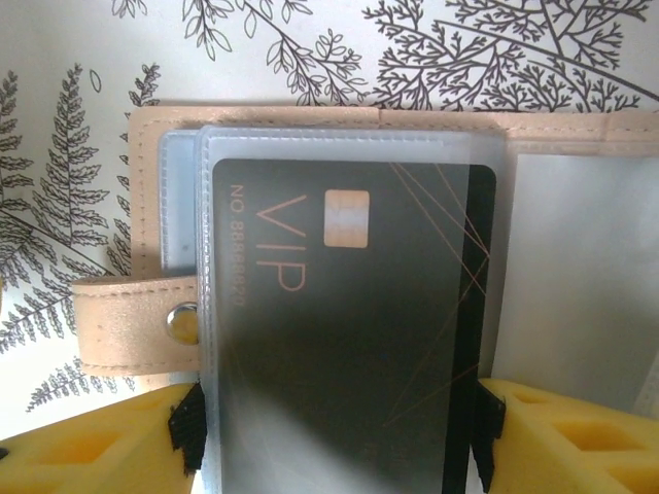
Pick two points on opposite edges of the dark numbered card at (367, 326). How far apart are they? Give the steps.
Actual size ≈ 5.3 cm
Endpoints: (220, 326), (481, 326)
Apparent size = 481 - 220 = 261 px
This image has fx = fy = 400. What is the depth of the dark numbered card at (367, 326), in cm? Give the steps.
Depth = focal length · actual size / apparent size = 400 · 5.3 / 261 = 8.1 cm
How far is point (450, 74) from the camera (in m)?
0.085
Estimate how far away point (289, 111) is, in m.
0.090
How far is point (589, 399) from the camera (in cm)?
8.6
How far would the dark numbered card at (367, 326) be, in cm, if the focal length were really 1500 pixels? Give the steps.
Depth = focal length · actual size / apparent size = 1500 · 5.3 / 261 = 30.5 cm
